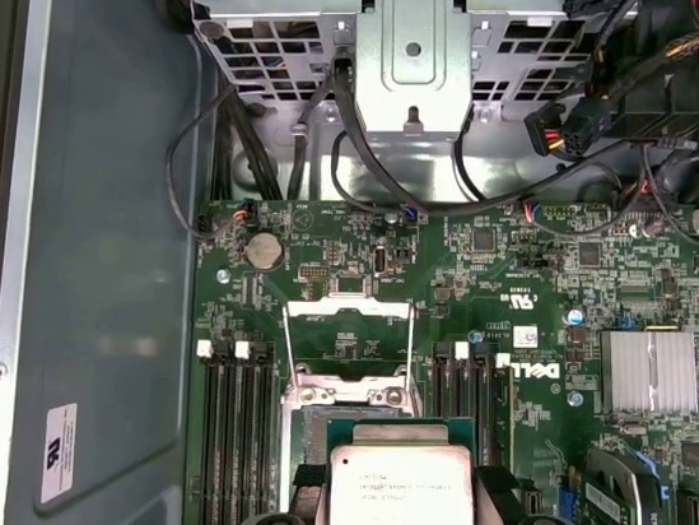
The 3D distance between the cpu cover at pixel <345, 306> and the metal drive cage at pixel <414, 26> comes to 15 cm.
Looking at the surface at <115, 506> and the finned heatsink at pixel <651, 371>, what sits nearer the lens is the surface at <115, 506>.
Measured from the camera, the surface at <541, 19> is 21 cm away.
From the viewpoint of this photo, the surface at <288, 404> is 27 cm away.
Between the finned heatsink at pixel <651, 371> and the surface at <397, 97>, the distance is 19 cm.
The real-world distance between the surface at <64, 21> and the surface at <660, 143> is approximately 25 cm.
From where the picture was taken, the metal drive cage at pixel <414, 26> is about 21 cm away.
